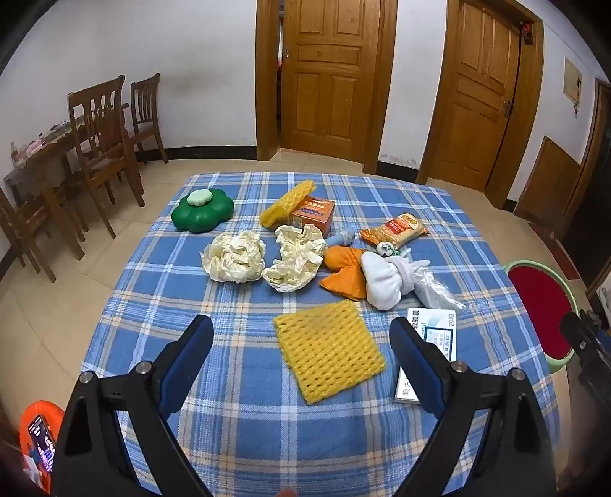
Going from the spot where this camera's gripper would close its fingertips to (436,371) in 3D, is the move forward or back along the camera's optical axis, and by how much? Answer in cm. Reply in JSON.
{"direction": "back", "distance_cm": 7.0}

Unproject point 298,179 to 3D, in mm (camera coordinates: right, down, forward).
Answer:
(-8, -140, 430)

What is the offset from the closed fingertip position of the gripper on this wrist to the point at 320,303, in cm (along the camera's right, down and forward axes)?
(1.9, 1.6, 10.3)

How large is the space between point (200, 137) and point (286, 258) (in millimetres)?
2084

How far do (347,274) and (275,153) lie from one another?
199.3cm

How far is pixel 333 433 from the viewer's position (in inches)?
5.58

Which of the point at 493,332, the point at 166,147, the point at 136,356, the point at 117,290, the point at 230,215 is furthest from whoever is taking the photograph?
the point at 166,147

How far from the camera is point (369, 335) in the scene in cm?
19.1

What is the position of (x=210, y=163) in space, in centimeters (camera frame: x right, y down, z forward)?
(-81.6, -79.4, 184.9)

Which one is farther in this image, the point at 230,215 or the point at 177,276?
the point at 230,215

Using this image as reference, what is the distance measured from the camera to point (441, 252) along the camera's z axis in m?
0.296

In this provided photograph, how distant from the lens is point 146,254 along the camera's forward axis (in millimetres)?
272

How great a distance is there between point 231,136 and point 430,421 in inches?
82.95

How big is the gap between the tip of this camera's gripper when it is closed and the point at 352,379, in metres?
0.084

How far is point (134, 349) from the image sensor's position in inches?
7.00

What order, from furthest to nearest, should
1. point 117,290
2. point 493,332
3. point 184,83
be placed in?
point 184,83
point 117,290
point 493,332

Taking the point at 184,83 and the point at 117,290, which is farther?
the point at 184,83

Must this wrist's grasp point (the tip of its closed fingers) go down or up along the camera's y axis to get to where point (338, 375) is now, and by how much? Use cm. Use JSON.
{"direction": "down", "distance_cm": 6.2}

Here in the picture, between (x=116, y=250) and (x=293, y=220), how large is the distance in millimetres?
1335

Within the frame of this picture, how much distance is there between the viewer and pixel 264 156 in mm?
1855

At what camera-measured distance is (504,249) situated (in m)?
1.196

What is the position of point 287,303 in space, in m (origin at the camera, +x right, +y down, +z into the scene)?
(-0.016, 0.051, 0.234)

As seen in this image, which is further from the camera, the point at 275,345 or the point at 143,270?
the point at 143,270

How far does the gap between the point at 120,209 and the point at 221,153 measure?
1.008m

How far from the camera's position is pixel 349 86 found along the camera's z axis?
1500 millimetres

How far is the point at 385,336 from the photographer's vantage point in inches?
8.14

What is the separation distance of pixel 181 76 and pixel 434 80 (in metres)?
1.988
